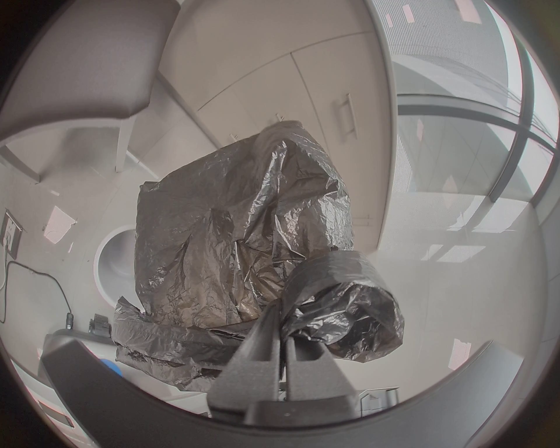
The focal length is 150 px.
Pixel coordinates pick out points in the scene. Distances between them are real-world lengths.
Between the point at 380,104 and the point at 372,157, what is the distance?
0.621 feet

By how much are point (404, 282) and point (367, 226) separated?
54.0cm

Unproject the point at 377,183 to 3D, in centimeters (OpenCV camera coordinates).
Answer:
(40.4, -16.6, 54.7)

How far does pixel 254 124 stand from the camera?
496 millimetres

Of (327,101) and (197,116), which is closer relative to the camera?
(327,101)

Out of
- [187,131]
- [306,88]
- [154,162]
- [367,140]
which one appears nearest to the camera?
[306,88]

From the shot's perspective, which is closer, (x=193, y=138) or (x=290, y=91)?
(x=290, y=91)

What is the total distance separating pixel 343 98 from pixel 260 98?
0.258 meters

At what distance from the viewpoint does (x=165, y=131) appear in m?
0.483

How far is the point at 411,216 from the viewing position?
1005 millimetres

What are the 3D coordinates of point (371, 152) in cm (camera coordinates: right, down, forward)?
(31.7, -24.6, 44.3)

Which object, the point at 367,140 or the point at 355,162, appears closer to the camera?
the point at 367,140

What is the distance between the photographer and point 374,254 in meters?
1.043

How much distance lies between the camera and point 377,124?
1.153ft

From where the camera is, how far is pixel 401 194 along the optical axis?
113.0cm

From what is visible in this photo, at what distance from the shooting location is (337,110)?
0.364 m

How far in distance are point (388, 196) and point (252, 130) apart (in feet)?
2.091

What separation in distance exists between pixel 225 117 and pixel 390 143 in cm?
59.8

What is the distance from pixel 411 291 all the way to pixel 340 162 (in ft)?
3.360

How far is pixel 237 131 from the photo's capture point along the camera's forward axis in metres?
0.543

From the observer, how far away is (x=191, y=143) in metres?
0.595

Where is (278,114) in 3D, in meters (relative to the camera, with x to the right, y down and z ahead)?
(-0.003, -0.366, 0.434)

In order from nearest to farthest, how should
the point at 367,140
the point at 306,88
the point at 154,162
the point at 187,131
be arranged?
the point at 306,88 < the point at 367,140 < the point at 154,162 < the point at 187,131
